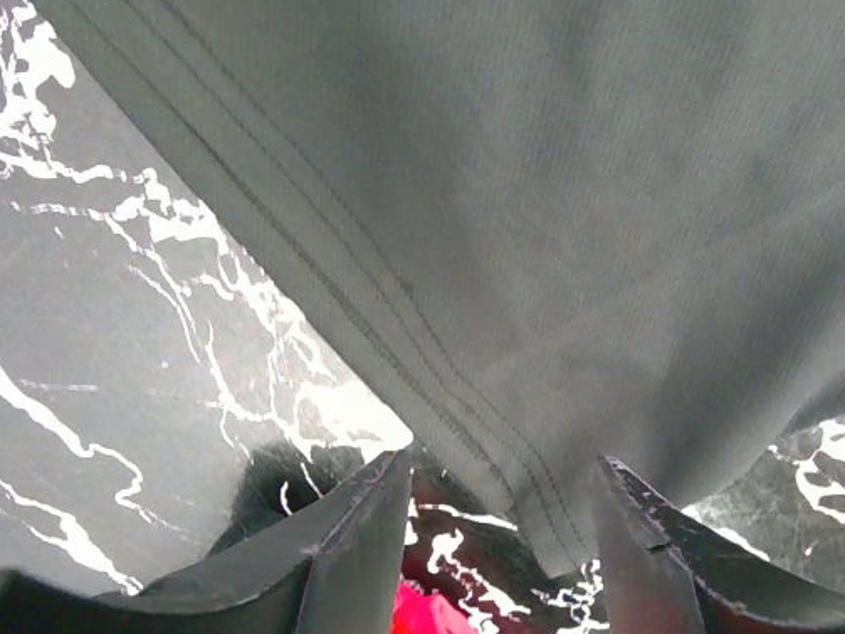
fingertip distance (the cloth seen at (x=657, y=222)): 0.091 m
